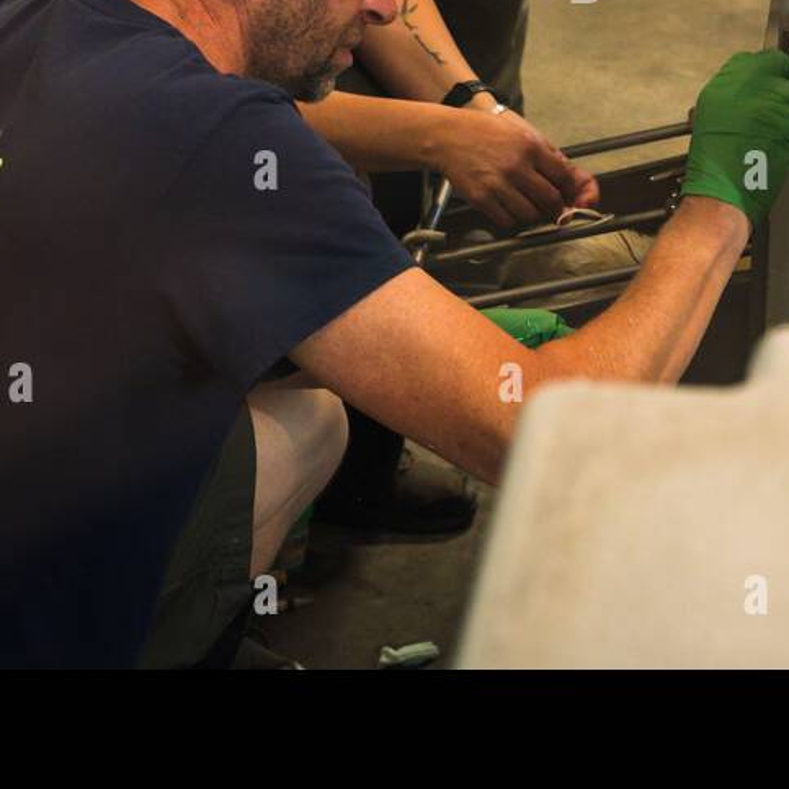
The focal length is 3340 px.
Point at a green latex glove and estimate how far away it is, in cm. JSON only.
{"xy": [747, 133], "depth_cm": 214.9}
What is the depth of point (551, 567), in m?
1.319
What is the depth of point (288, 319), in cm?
197.3
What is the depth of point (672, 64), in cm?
388.2
